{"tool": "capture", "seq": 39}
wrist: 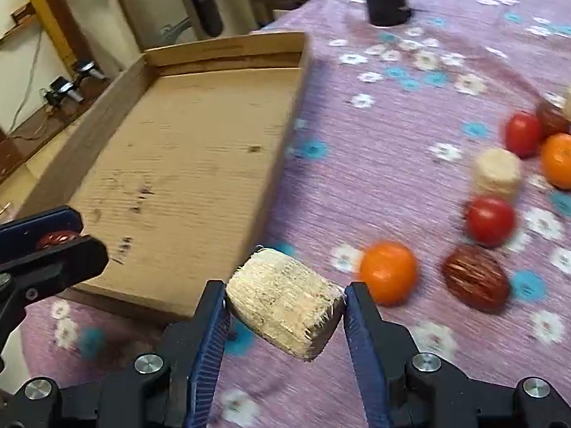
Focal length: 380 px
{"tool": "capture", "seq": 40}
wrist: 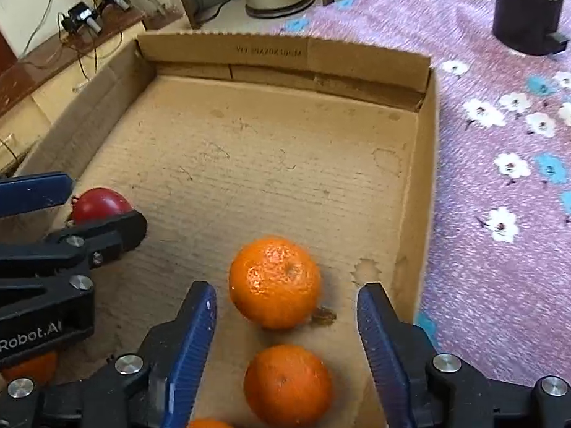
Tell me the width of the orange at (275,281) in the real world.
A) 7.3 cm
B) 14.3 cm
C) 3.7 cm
C
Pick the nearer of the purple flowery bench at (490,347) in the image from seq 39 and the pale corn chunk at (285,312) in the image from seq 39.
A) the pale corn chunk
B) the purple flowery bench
A
